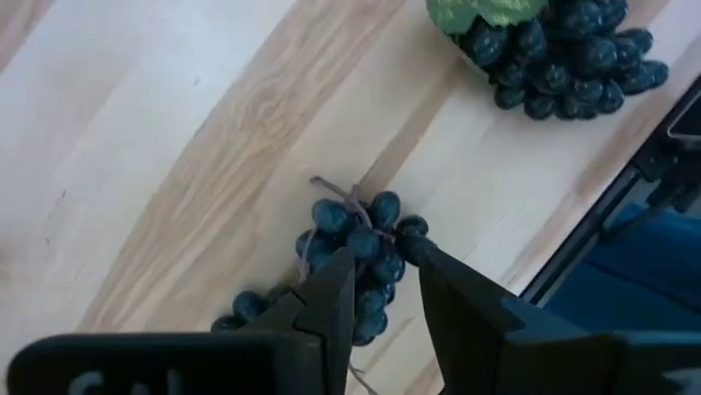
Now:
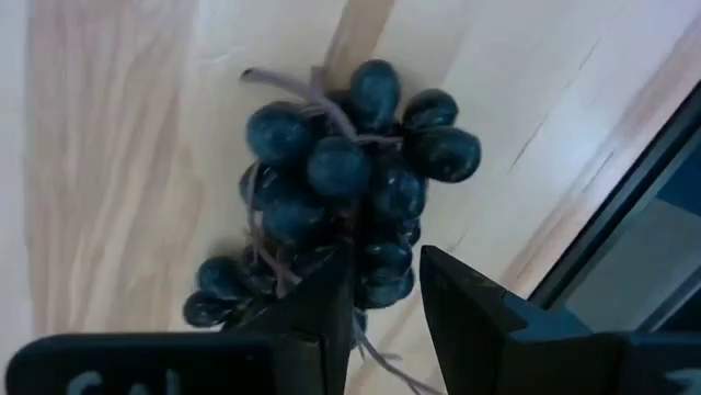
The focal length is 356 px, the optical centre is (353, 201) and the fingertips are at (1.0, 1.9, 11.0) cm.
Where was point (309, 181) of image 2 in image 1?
[346, 248]
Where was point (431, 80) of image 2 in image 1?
[415, 209]
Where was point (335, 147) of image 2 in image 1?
[366, 230]
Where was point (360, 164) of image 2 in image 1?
[376, 243]
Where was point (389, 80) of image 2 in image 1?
[395, 204]
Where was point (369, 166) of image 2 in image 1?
[379, 246]
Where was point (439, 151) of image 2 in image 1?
[416, 247]
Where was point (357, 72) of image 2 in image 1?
[379, 195]
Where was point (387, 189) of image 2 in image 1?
[384, 262]
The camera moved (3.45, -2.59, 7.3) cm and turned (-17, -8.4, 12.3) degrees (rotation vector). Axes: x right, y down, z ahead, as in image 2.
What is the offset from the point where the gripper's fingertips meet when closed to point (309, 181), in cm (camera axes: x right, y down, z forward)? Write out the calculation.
Match in image 1: (346, 248)
Lens distortion: small
Without the rotation = (346, 248) rotated by (17, 8.4, -12.3) degrees = (397, 137)
Parallax in x = 397 - 309 = 88 px
Pixels from centre = 397 - 353 = 44 px
Depth = (focal length * move right - pixels from centre * move ahead) / parallax = (356 * 3.45 - 44 * 7.3) / 88 = (1228.2 - 321.2) / 88 = 907 / 88 = 10.3 cm
Right of the camera = (x - centre x) * depth / focal length = (309 - 353) * 10.3 / 356 = -1.3 cm
Down from the camera = (y - centre y) * depth / focal length = (181 - 201) * 10.3 / 356 = -0.6 cm
Offset = (right, down, depth) - fingertips = (-1.3, -0.6, 10.3) - (1.0, 1.9, 11.0) = (-2.3, -2.5, -0.7) cm
If I closed now, would that point be between the fingertips? no
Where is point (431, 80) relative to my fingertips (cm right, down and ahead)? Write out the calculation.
Match in image 1: (415, 209)
Lens distortion: small
Without the rotation = (415, 209) rotated by (17, 8.4, -12.3) degrees = (463, 79)
Parallax in x = 463 - 431 = 32 px
Pixels from centre = 463 - 353 = 110 px
Depth = (focal length * move right - pixels from centre * move ahead) / parallax = (356 * 3.45 - 110 * 7.3) / 32 = (1228.2 - 803) / 32 = 425.2 / 32 = 13.3 cm
Right of the camera = (x - centre x) * depth / focal length = (431 - 353) * 13.3 / 356 = 2.9 cm
Down from the camera = (y - centre y) * depth / focal length = (80 - 201) * 13.3 / 356 = -4.5 cm
Offset = (right, down, depth) - fingertips = (2.9, -4.5, 13.3) - (1.0, 1.9, 11.0) = (1.9, -6.4, 2.3) cm
If I closed now, would that point be between the fingertips? no
